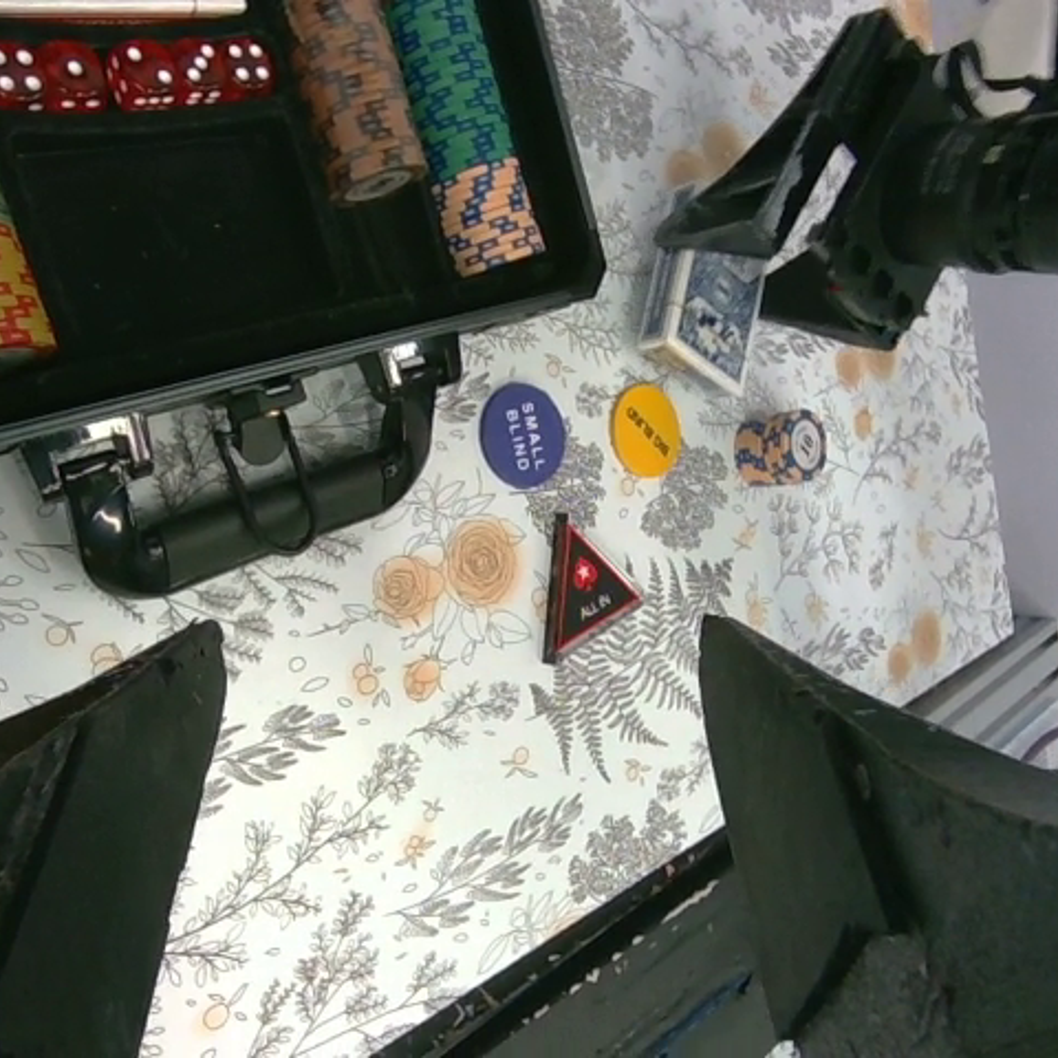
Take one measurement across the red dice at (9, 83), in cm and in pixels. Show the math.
True span: about 2.0 cm
Endpoints: (9, 42), (9, 109)
Span in pixels = 109 - 42 = 67 px
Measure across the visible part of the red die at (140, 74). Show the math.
True span: about 2.2 cm
Endpoints: (109, 74), (177, 74)
Span in pixels = 177 - 109 = 68 px
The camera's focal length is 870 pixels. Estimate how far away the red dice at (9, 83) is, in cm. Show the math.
Distance = focal length * true span / span in pixels = 870 * 2.0 / 67 = 26.0 cm
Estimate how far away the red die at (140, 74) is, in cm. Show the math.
Distance = focal length * true span / span in pixels = 870 * 2.2 / 68 = 28.1 cm
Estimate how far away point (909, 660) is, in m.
0.59
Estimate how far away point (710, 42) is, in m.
0.49
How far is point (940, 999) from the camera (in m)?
0.07
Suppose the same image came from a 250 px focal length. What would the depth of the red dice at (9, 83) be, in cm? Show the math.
Distance = focal length * true span / span in pixels = 250 * 2.0 / 67 = 7.5 cm
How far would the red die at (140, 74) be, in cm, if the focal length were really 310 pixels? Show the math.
Distance = focal length * true span / span in pixels = 310 * 2.2 / 68 = 10.0 cm
